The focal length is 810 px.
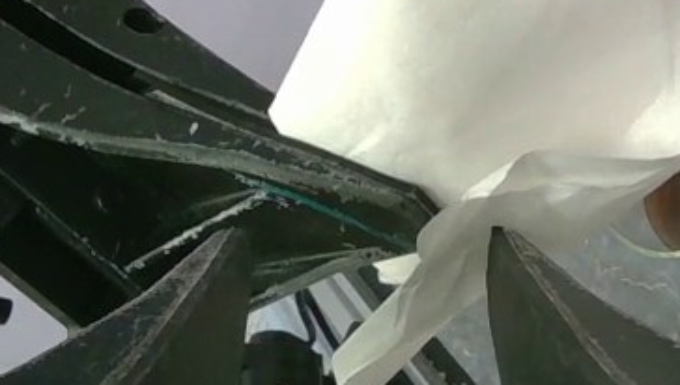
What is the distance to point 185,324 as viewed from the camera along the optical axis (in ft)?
0.33

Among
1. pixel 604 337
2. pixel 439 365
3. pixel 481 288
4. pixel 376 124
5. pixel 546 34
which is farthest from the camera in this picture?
pixel 439 365

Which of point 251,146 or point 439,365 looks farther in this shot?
point 439,365

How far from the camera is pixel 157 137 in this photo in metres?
0.16

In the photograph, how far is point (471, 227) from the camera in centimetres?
15.3

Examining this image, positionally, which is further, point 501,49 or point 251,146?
point 251,146

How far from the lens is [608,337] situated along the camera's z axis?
0.304 feet

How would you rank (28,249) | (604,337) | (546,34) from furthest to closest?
(28,249) → (546,34) → (604,337)

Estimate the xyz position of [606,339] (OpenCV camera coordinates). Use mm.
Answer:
(31, 17, 92)

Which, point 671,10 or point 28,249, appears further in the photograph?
point 28,249

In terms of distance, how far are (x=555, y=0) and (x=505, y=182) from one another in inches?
1.49

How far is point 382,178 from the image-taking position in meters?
0.15

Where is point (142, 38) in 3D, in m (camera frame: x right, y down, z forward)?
(-0.043, -0.034, 0.177)

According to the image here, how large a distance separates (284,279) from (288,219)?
1.8 cm

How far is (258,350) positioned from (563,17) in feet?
1.45

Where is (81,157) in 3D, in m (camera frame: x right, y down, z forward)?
(-0.059, -0.008, 0.188)

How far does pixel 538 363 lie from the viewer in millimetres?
103

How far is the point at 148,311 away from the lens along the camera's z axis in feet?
0.34

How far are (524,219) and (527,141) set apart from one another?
19 millimetres

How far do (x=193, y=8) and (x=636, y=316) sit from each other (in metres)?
0.47

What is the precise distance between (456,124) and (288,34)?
65.0 centimetres

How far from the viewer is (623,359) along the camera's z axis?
8.6 cm

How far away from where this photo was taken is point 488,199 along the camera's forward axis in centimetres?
14.5
